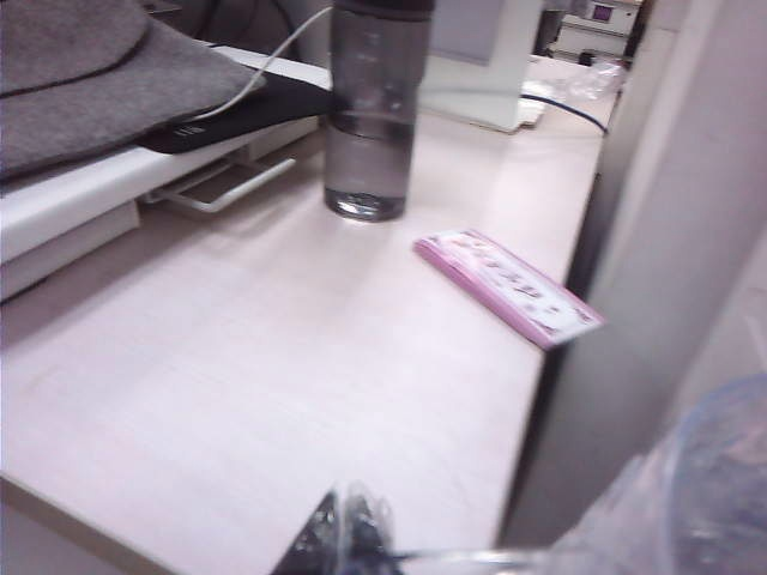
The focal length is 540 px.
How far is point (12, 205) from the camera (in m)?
0.272
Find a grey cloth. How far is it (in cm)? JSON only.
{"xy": [100, 92], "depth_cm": 38.0}
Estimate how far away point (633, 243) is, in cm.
38.2
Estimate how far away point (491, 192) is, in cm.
52.8
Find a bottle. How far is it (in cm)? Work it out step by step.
Pixel: (379, 36)
Edges: (332, 101), (416, 112)
Size in pixels = √((416 - 332)² + (112 - 101)²) = 85 px
True size ≈ 6.2 cm
Depth = focal length × true size / size in pixels = 540 × 6.2 / 85 = 39.4 cm
